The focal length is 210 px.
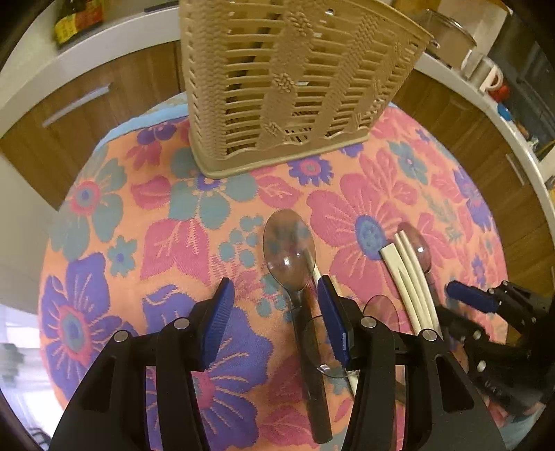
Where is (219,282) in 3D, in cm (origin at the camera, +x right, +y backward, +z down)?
(-3.6, -12.7, 3.3)

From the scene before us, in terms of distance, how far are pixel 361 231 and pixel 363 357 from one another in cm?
11.2

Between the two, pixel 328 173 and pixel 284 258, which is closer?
pixel 284 258

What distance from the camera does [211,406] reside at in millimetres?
94

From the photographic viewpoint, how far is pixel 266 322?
122mm

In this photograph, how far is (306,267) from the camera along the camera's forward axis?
0.131m

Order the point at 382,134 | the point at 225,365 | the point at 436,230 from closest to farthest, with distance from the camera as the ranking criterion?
the point at 225,365 < the point at 436,230 < the point at 382,134

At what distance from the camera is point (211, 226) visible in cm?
14.0

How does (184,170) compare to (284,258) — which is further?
(184,170)

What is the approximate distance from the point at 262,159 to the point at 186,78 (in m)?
0.086

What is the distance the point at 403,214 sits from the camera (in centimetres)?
17.7

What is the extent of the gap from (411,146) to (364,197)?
0.472ft

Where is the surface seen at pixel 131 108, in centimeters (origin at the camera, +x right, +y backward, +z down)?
(-23.0, -23.7, -19.3)

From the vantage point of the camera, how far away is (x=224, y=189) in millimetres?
153

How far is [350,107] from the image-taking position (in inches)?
5.70

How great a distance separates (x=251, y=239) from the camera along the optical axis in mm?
142

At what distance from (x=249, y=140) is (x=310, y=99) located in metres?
0.051
